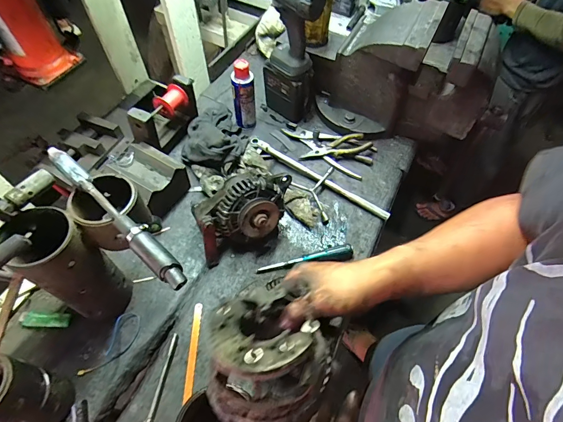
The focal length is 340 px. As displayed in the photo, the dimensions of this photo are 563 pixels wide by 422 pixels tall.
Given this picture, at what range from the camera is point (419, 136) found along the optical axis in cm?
85.8

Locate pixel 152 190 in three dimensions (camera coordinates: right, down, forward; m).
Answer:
(-0.243, -0.038, 0.666)

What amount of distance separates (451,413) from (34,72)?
37.17 inches

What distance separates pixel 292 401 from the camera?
0.308m

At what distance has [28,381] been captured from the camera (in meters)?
0.455

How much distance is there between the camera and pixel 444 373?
1.008ft

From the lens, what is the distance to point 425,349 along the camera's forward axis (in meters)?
0.359

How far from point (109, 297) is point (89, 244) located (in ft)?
0.361

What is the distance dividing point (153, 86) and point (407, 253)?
3.894ft

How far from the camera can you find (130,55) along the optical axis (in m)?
1.188

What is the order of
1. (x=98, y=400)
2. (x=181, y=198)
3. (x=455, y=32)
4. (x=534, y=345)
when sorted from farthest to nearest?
(x=455, y=32) → (x=181, y=198) → (x=98, y=400) → (x=534, y=345)

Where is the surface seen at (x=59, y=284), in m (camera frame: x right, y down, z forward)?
(-0.303, 0.101, 0.492)

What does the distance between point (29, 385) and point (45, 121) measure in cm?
186.9

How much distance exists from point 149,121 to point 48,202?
0.263 meters

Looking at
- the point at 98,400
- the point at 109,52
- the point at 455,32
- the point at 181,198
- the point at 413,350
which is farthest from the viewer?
the point at 109,52

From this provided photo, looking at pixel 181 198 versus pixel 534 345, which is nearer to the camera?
pixel 534 345

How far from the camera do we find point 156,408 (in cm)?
55.1

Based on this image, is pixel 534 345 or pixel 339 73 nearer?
pixel 534 345

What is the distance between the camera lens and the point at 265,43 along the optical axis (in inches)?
40.16

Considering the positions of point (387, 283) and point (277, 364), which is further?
point (387, 283)

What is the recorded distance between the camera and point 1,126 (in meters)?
1.918

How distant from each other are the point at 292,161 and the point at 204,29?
2.376ft

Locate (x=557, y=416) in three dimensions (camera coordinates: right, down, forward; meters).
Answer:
(0.159, 0.119, 0.185)
